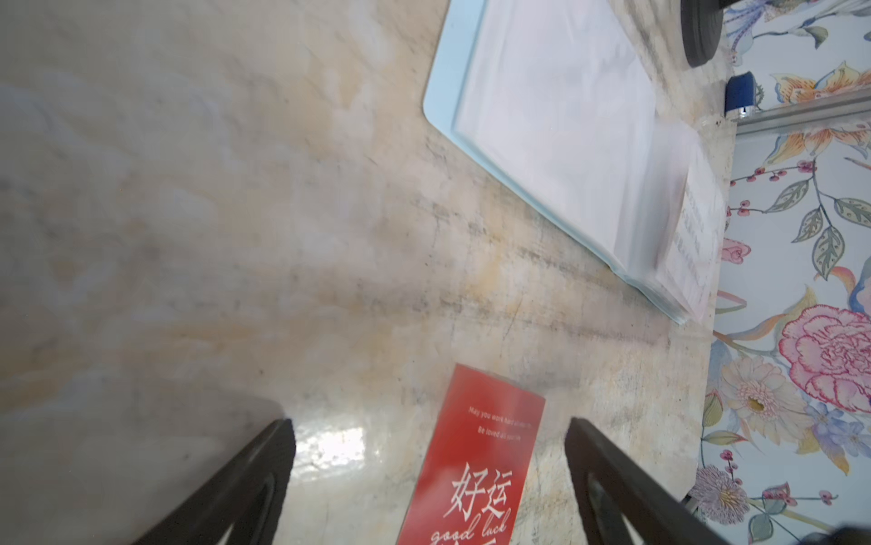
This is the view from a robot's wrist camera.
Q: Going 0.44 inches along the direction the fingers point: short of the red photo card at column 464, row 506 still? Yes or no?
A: yes
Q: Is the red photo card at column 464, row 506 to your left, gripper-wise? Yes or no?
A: no
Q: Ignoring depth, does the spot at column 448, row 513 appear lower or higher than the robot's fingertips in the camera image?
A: lower
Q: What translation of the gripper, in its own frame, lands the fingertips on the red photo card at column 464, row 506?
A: right 0.6 inches, down 3.3 inches, forward 0.9 inches
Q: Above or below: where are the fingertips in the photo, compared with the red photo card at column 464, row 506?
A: above
